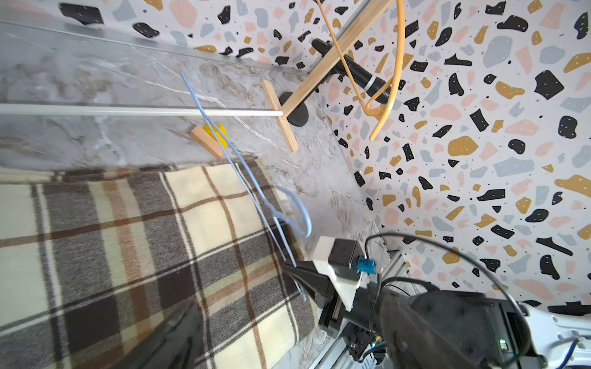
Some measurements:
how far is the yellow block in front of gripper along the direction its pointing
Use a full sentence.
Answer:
The forward offset of the yellow block from the gripper's fingertips along the gripper's axis is 16.3 in.
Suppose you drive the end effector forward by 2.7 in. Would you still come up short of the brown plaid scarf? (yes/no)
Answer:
yes
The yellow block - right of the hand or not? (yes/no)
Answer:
no
